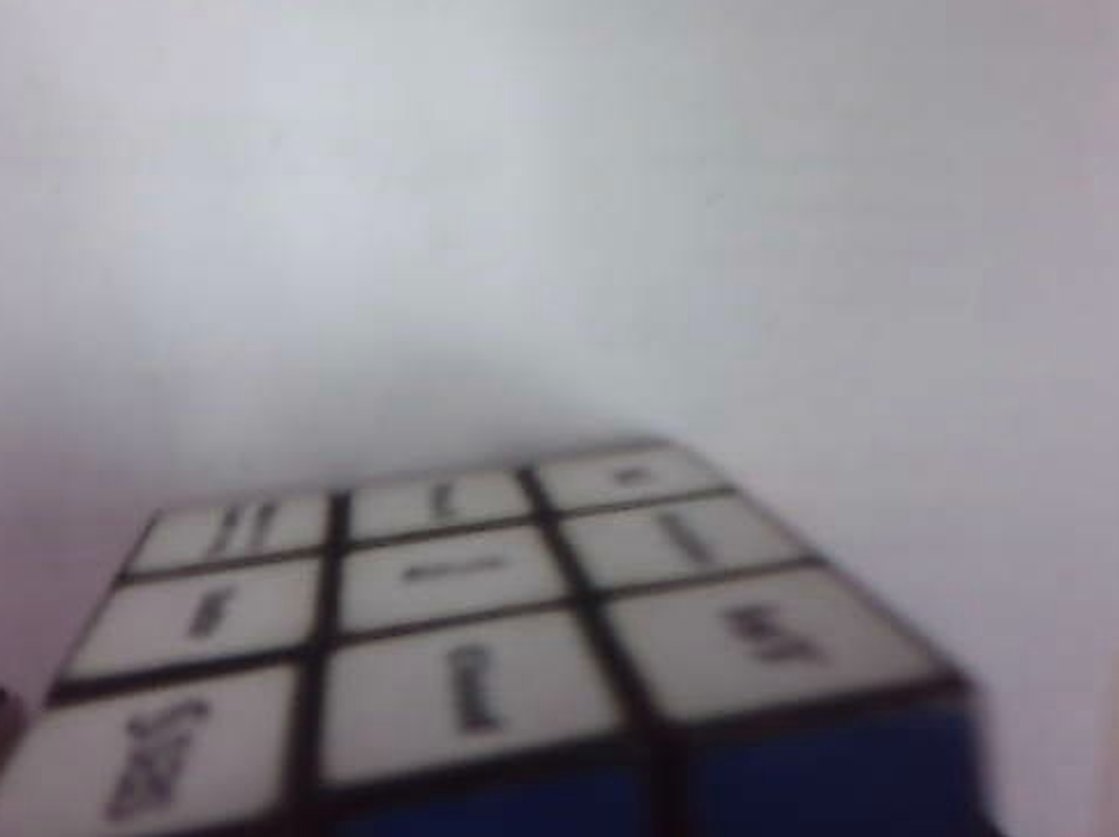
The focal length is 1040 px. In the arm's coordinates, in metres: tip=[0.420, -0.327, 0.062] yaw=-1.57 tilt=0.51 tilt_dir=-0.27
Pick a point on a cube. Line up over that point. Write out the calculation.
Cube: at (481, 646)
Going straight down, the gripper lands at: (410, 632)
Gap right in the picture: about 0.002 m
Gap up in the picture: about 0.016 m
Picture right, in the arm's axes = (cos(yaw), sin(yaw)) = (cos(-1.57), sin(-1.57)) = (0.001, -1.000)
Picture up, in the arm's axes = (-sin(yaw), cos(yaw)) = (1.000, 0.001)
Move = gap right * picture right + gap up * picture up = 0.002 * (0.001, -1.000) + 0.016 * (1.000, 0.001) = (0.016, -0.002) m
Target = tip + move = (0.420, -0.327) + (0.016, -0.002) = (0.436, -0.329) m
Length of the move = sqrt(0.016^2 + (-0.002)^2) = 0.016 m
Already lined up (within 0.02 m)? 0.016 < 0.02, so yes
